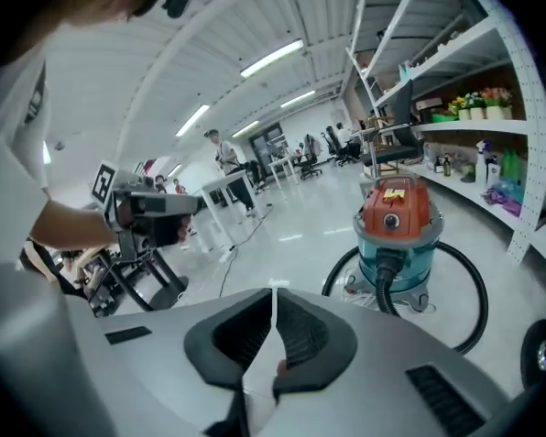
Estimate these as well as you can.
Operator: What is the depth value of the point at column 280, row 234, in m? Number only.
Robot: 1.42
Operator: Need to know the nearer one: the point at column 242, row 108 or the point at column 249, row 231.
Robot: point at column 249, row 231
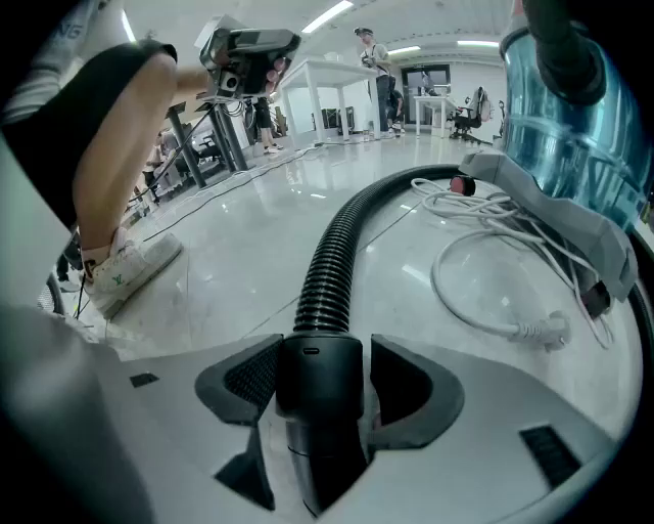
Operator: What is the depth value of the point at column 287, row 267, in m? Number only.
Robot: 0.19
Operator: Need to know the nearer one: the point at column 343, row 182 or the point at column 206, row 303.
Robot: point at column 206, row 303
